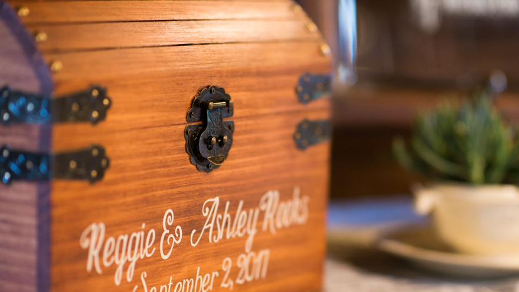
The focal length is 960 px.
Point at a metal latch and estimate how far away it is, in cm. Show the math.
Pixel: (210, 129)
Endpoints: (205, 171), (215, 86)
Apparent span = sqrt((215 - 205)^2 + (171 - 86)^2) = 86 px
Actual span ≈ 5.3 cm
Depth = focal length * actual span / apparent span = 960 * 5.3 / 86 = 59.2 cm
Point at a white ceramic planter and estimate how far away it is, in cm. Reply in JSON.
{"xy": [495, 216], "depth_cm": 70.8}
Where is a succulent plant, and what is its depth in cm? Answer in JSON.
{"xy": [479, 148], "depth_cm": 72.7}
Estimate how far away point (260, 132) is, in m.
0.63
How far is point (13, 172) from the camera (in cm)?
51.5
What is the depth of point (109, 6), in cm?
54.6
